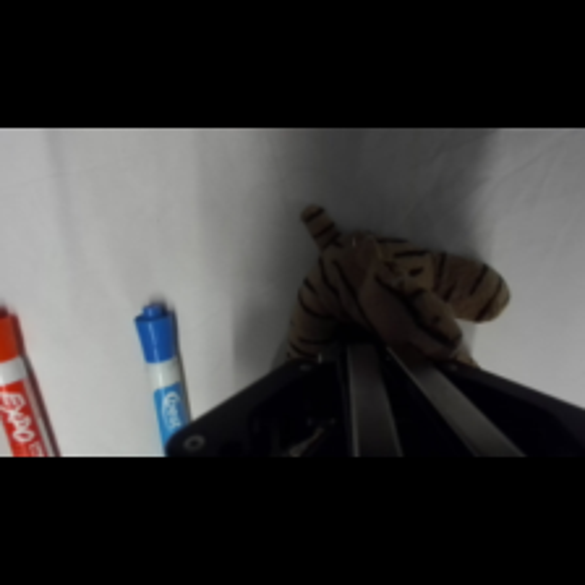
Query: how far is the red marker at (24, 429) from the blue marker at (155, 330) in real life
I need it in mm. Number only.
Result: 103
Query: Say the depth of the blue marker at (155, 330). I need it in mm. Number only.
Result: 164
